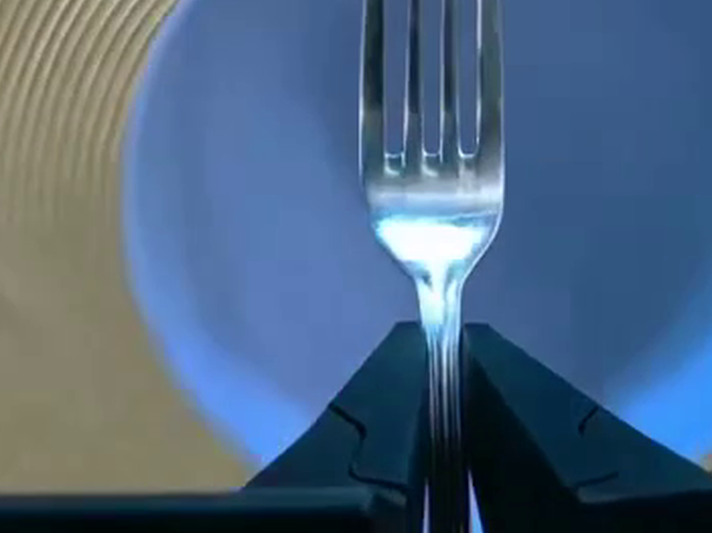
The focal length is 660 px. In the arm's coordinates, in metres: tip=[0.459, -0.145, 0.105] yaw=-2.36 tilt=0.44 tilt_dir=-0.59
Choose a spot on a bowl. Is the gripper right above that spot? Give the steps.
Bowl: at (642, 276)
Going straight down, the gripper lands at: (449, 317)
Error right in the image ~ 0.051 m
Error up in the image ~ 0.013 m
Image right, in the arm's axes = (cos(yaw), sin(yaw)) = (cos(-2.36), sin(-2.36)) = (-0.710, -0.704)
Image up, in the arm's axes = (-sin(yaw), cos(yaw)) = (0.704, -0.710)
Move = error right * image right + error up * image up = 0.051 * (-0.710, -0.704) + 0.013 * (0.704, -0.710) = (-0.027, -0.045) m
Target = tip + move = (0.459, -0.145) + (-0.027, -0.045) = (0.432, -0.190) m
Length of the move = sqrt((-0.027)**2 + (-0.045)**2) = 0.052 m
Lined up (within 0.02 m)? 0.052 >= 0.02, so no
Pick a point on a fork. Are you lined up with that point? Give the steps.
Fork: at (433, 195)
Going straight down, the gripper lands at: (449, 317)
Error right in the image ~ -0.002 m
Error up in the image ~ 0.026 m
Image right, in the arm's axes = (cos(yaw), sin(yaw)) = (cos(-2.36), sin(-2.36)) = (-0.710, -0.704)
Image up, in the arm's axes = (-sin(yaw), cos(yaw)) = (0.704, -0.710)
Move = error right * image right + error up * image up = -0.002 * (-0.710, -0.704) + 0.026 * (0.704, -0.710) = (0.020, -0.017) m
Target = tip + move = (0.459, -0.145) + (0.020, -0.017) = (0.479, -0.162) m
Length of the move = sqrt(0.020**2 + (-0.017)**2) = 0.026 m
Lined up (within 0.02 m)? 0.026 >= 0.02, so no
